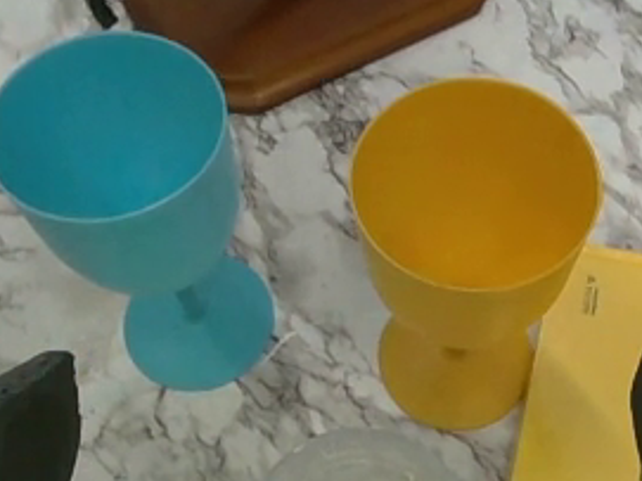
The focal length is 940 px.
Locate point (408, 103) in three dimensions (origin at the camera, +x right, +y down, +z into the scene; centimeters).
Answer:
(3.1, -4.8, 32.5)

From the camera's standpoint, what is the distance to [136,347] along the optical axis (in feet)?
1.528

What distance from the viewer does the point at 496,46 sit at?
54.4 cm

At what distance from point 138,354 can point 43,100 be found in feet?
0.507

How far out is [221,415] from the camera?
1.470 feet

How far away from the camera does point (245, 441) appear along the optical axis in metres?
0.441

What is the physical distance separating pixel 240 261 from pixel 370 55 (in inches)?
5.71

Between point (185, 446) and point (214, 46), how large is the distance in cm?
23.0

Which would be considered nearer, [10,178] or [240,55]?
[10,178]

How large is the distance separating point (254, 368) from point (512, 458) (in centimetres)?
13.1

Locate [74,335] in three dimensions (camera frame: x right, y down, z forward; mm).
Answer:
(-122, 48, 476)

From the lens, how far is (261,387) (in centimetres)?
45.4

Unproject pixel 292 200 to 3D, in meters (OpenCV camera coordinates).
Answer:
(-0.014, -0.021, 0.504)

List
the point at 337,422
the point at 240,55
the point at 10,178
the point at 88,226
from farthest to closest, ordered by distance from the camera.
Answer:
the point at 240,55 → the point at 337,422 → the point at 10,178 → the point at 88,226

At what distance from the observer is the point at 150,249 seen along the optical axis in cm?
33.1

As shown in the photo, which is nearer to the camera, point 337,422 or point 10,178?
point 10,178

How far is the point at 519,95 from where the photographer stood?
0.323m

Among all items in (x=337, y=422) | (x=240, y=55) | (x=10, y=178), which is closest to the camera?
(x=10, y=178)

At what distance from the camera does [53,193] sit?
36.2cm

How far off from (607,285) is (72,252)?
10.02 inches

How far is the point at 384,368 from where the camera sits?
1.480ft

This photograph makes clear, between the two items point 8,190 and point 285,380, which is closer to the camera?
point 8,190

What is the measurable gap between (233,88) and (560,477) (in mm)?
271
